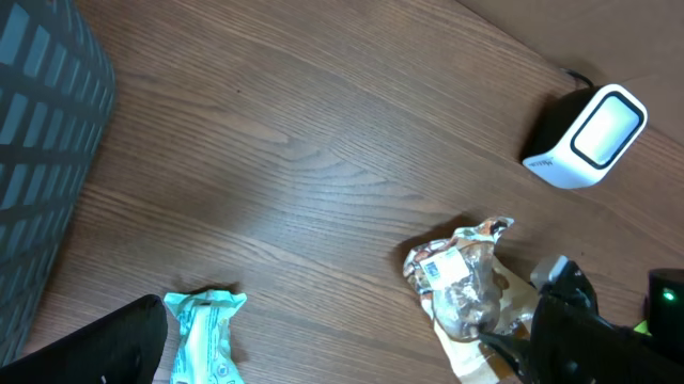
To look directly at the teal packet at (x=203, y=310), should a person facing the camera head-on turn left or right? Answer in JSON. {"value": "right"}
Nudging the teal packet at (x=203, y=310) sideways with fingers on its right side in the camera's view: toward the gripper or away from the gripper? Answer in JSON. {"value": "away from the gripper"}
